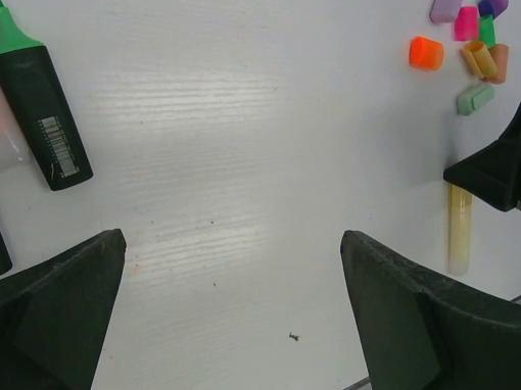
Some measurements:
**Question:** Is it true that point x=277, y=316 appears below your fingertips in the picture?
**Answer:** Yes.

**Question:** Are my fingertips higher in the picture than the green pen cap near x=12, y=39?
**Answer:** No.

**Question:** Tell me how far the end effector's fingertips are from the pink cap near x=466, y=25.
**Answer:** 383 mm.

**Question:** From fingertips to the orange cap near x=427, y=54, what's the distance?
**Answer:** 313 mm.

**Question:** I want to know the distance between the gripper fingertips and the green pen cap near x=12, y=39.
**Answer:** 152 mm.

